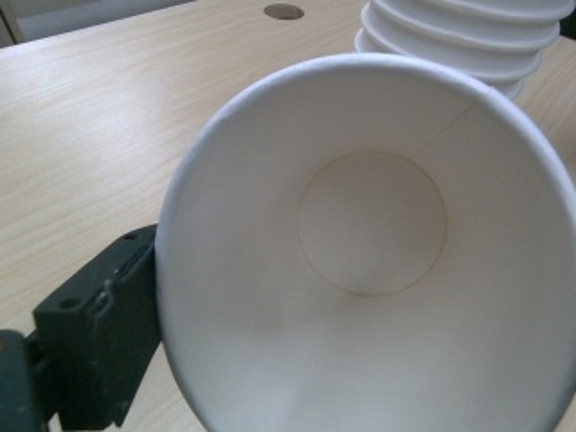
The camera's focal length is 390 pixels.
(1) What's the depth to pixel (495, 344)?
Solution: 8.1 centimetres
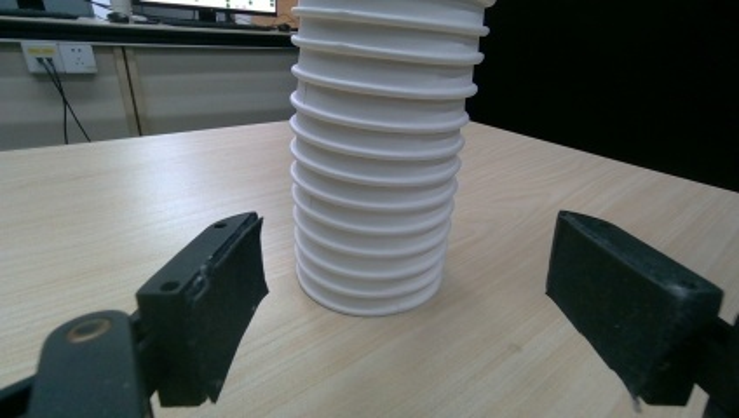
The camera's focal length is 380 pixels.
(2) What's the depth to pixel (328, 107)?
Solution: 15.6 centimetres
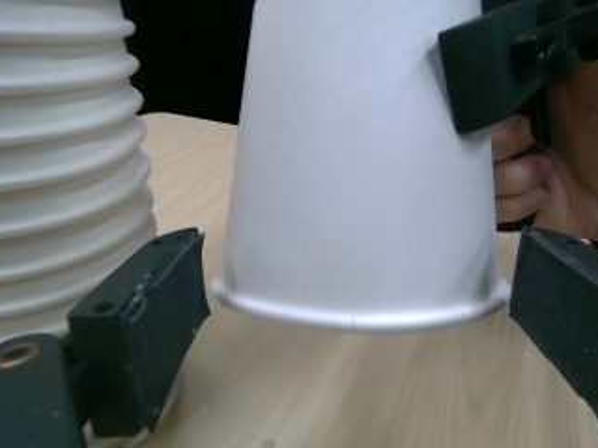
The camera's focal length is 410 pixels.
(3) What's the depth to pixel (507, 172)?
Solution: 17.0 centimetres
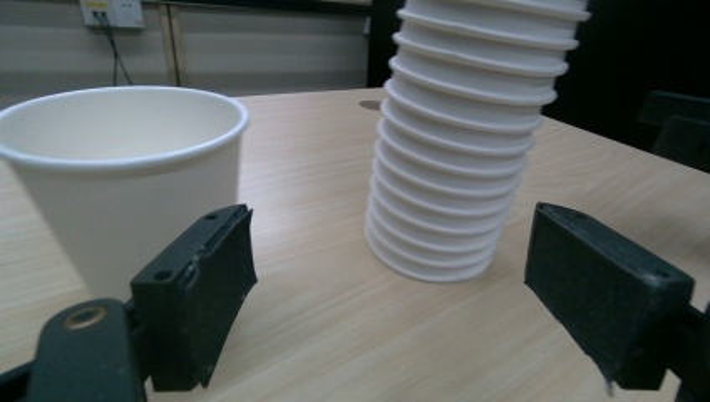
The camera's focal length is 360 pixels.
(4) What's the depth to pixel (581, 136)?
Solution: 53.7 centimetres
